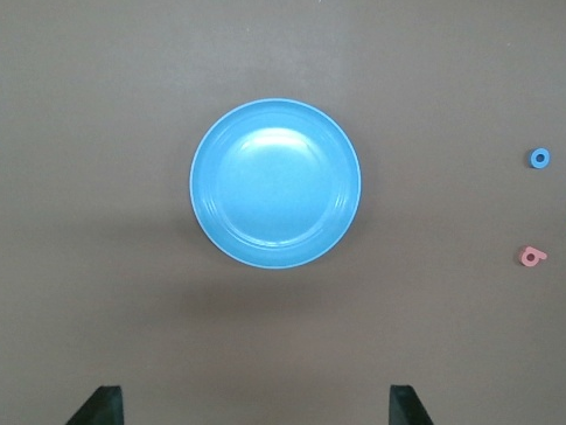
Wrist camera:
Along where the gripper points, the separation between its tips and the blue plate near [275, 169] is 38.5cm.
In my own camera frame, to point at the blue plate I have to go up.
